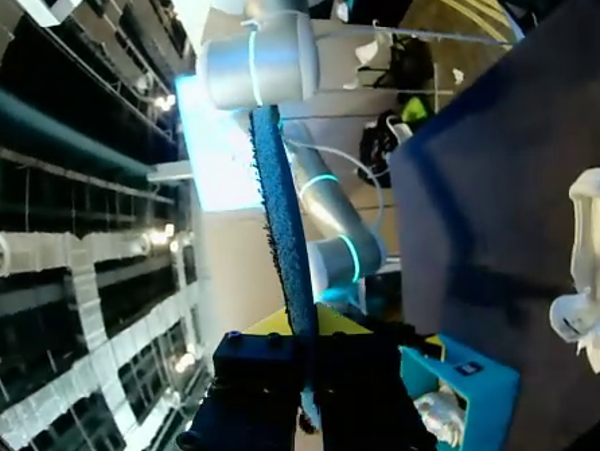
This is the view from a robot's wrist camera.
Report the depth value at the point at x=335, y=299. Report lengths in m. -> 0.52m
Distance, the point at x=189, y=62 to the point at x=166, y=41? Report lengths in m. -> 1.06m
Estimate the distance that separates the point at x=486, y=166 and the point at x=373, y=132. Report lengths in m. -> 1.38m
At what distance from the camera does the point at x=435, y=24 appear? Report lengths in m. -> 1.58m
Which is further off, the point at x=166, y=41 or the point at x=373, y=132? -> the point at x=166, y=41
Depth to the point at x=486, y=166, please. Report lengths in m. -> 0.51m
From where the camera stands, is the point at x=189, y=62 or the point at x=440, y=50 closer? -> the point at x=440, y=50
